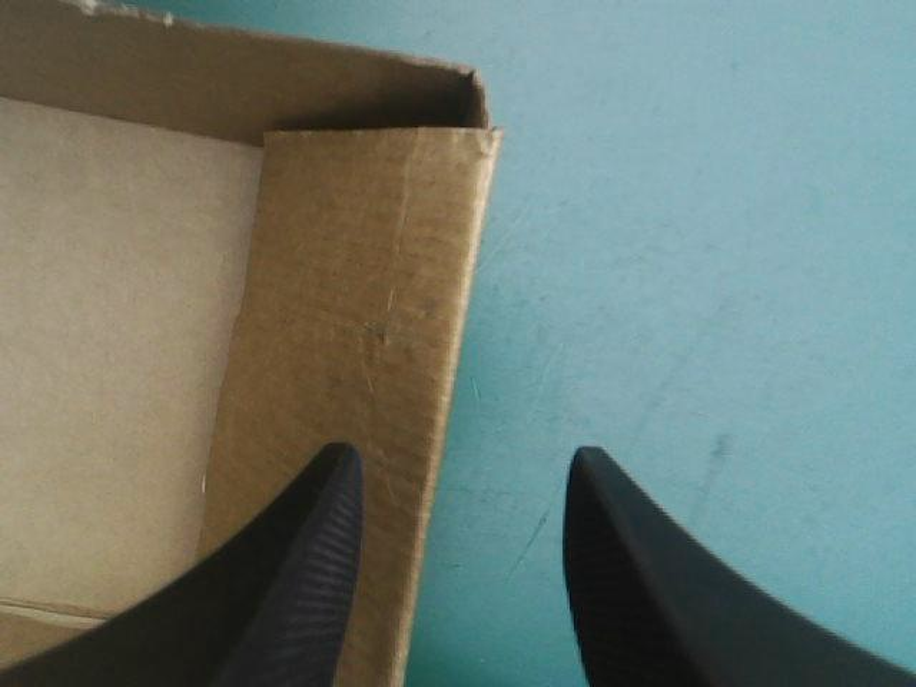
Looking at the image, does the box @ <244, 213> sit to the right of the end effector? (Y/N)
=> N.
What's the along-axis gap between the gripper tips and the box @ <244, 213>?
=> 14.2 centimeters.
